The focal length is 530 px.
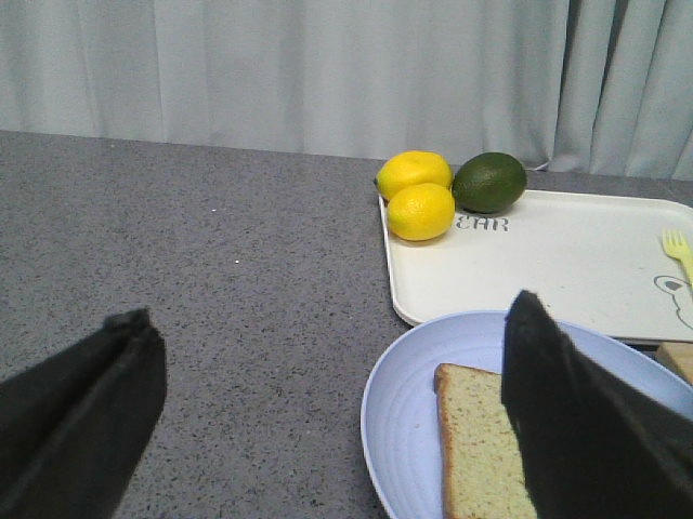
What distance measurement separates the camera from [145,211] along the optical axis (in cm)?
55.4

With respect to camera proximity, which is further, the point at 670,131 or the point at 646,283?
the point at 670,131

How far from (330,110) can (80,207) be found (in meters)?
0.326

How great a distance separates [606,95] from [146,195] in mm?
583

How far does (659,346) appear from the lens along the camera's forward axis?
41.3 cm

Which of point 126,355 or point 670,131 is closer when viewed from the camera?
point 126,355

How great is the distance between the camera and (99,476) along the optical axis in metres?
0.078

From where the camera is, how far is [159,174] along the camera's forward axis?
633 mm

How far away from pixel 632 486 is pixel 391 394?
0.282 metres

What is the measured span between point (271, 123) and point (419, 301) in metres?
0.364

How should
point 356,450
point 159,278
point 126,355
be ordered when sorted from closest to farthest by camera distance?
point 126,355
point 356,450
point 159,278

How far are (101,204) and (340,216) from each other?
250 mm

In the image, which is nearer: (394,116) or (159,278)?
(159,278)

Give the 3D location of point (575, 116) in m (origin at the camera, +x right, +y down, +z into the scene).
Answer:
(0.298, -0.156, 0.699)

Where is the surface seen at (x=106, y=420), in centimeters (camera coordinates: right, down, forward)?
(-3.5, 2.7, 7.9)

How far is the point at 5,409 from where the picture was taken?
0.214ft

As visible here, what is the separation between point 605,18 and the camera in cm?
63.8

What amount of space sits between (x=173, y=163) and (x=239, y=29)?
0.183 meters

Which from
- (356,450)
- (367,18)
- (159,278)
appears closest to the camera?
(356,450)

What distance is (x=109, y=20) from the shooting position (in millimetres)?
639

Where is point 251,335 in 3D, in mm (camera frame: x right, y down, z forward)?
(-72, 76, 402)

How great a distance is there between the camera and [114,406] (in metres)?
0.080

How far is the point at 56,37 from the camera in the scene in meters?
0.650
